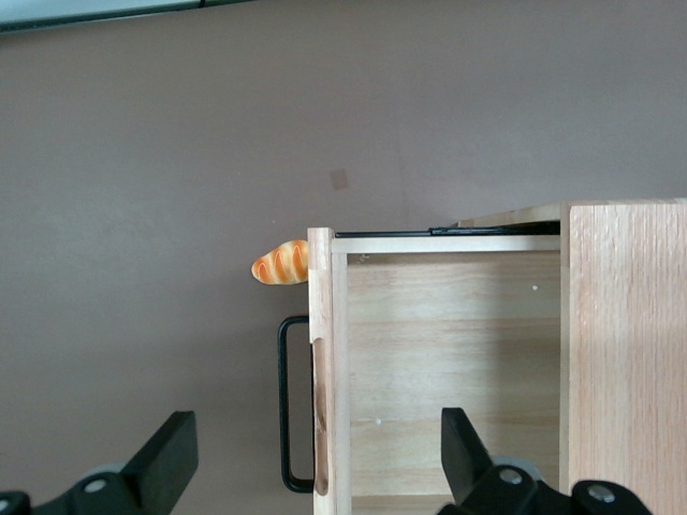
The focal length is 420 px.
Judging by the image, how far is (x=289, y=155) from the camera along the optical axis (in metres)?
0.630

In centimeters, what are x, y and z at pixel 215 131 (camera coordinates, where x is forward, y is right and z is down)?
(62.8, -19.9, -20.1)

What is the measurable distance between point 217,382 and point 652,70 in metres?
0.814

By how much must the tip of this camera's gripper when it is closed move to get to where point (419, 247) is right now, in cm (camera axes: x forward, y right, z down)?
(20.1, 7.5, -6.7)

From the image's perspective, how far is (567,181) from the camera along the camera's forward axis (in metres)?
0.633

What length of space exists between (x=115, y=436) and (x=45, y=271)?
0.911ft

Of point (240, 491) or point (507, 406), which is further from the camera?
point (240, 491)

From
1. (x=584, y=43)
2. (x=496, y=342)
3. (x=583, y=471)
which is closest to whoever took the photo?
(x=583, y=471)

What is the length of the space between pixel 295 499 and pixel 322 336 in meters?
0.455

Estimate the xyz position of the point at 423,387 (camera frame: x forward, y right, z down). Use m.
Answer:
(0.435, 0.080, 0.130)

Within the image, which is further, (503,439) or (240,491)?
(240,491)

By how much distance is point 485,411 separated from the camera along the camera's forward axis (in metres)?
0.436

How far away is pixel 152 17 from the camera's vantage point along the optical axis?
61.9cm

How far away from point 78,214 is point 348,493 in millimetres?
562

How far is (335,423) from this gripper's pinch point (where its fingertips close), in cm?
20.3

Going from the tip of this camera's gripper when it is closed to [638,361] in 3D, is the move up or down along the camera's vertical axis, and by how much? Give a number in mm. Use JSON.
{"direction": "down", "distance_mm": 21}

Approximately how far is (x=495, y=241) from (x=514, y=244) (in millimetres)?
17

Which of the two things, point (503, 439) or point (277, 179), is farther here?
point (277, 179)

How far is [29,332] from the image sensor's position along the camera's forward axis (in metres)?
0.642

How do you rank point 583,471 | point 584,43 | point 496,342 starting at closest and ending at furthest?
point 583,471
point 496,342
point 584,43

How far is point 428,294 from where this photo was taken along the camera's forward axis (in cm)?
42.9

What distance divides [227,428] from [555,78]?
736 millimetres

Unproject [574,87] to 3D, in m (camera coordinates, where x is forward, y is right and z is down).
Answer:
(0.625, 0.345, -0.267)

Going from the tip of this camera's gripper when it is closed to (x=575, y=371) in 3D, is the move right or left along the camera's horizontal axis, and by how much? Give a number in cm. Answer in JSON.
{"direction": "right", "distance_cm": 18.6}

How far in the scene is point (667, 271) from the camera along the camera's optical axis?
311 mm

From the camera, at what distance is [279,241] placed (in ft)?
2.088

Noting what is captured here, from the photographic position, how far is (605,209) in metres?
0.309
